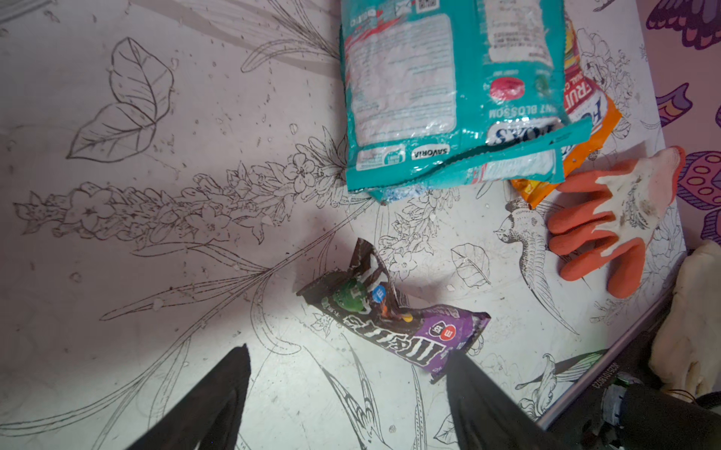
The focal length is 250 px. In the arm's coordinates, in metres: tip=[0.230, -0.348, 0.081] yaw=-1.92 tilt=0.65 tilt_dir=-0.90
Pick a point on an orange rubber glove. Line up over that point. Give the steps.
Orange rubber glove: at (632, 191)
Where the gripper would land: (301, 314)
Offset right in the picture ≈ 0.342 m
Offset up in the picture ≈ 0.089 m
Picture right, in the arm's axes = (cos(yaw), sin(yaw)) = (cos(-1.92), sin(-1.92)) = (-0.342, -0.940)
Picture up, in the arm's axes = (-sin(yaw), cos(yaw)) = (0.940, -0.342)
Move = offset right × picture right + offset up × picture up = 0.342 × (-0.342, -0.940) + 0.089 × (0.940, -0.342) = (-0.033, -0.352) m
Goal = tip + move = (0.230, -0.348) + (-0.033, -0.352) = (0.197, -0.700) m
Distance to move = √((-0.033)² + (-0.352)²) = 0.354 m
Lined up to begin with (within 0.02 m)? 0.354 ≥ 0.02, so no
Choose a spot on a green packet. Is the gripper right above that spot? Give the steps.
Green packet: at (454, 80)
Where the gripper would land: (301, 314)
Offset right in the picture ≈ 0.068 m
Offset up in the picture ≈ 0.124 m
Picture right, in the arm's axes = (cos(yaw), sin(yaw)) = (cos(-1.92), sin(-1.92)) = (-0.342, -0.940)
Picture up, in the arm's axes = (-sin(yaw), cos(yaw)) = (0.940, -0.342)
Move = offset right × picture right + offset up × picture up = 0.068 × (-0.342, -0.940) + 0.124 × (0.940, -0.342) = (0.093, -0.106) m
Goal = tip + move = (0.230, -0.348) + (0.093, -0.106) = (0.323, -0.454) m
Distance to move = √(0.093² + (-0.106)²) = 0.141 m
Lined up (within 0.02 m)? 0.141 ≥ 0.02, so no
